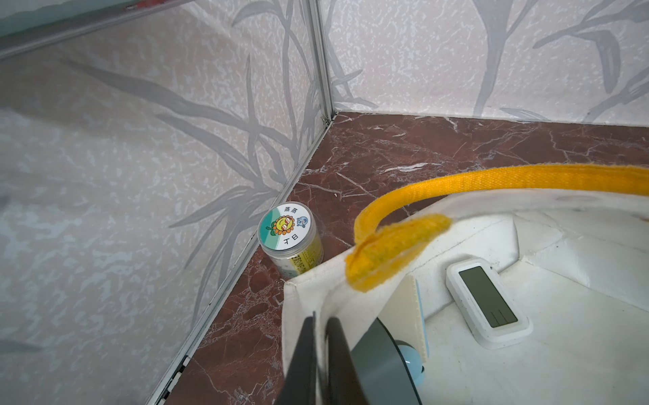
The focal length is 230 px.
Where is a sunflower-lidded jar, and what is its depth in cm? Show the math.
Pixel: (289, 238)
Opposite edges: (262, 248), (317, 230)
Apparent size = sqrt((317 - 262)^2 + (248 - 230)^2) = 58 px
True size: about 7.7 cm
Depth = focal length * true size / apparent size = 230 * 7.7 / 58 = 30.5 cm
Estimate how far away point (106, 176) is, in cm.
25.3
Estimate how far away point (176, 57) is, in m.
0.30
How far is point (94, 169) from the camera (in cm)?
24.3
